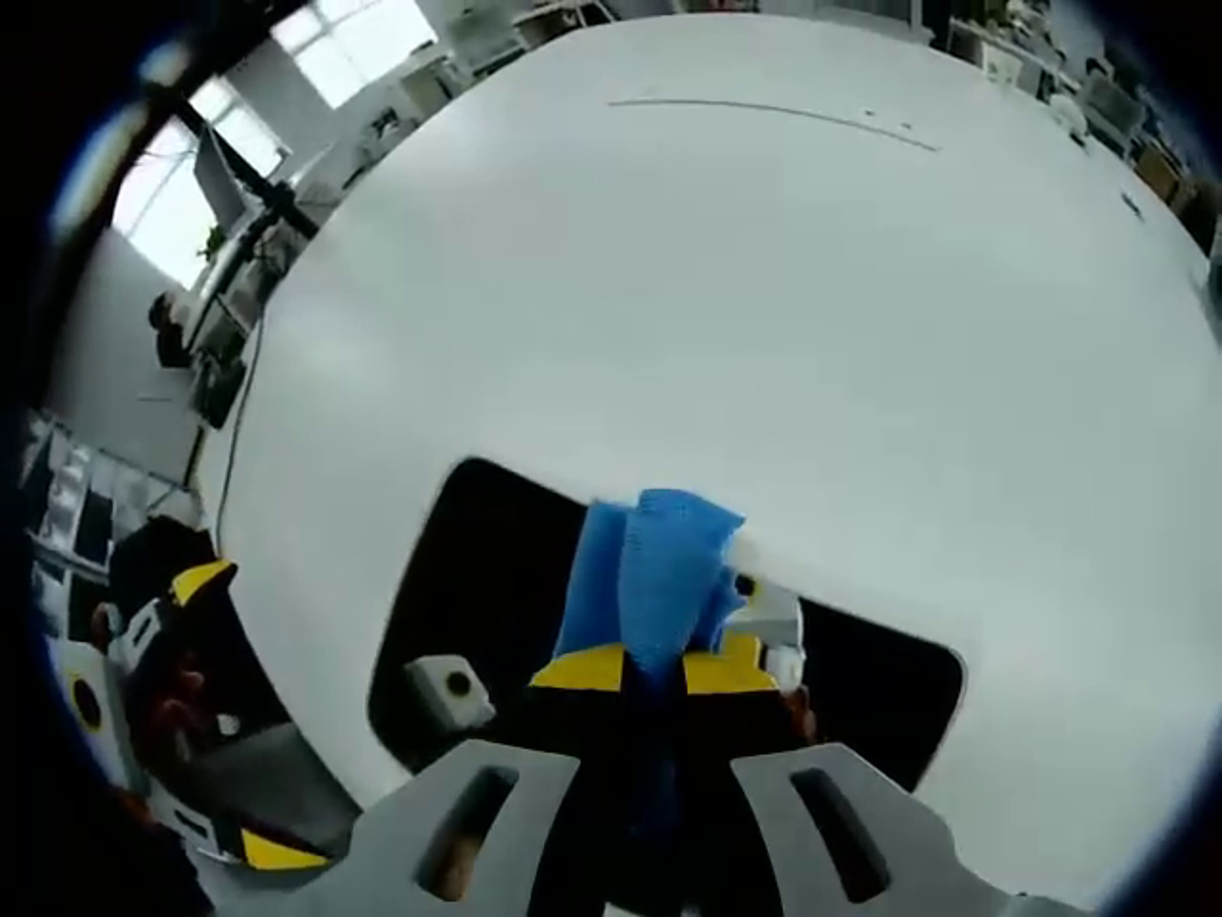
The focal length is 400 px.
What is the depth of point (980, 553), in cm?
11.1
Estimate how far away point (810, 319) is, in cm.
15.6
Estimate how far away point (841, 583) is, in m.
0.12
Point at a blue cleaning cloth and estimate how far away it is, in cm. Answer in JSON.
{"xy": [652, 581], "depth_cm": 10.4}
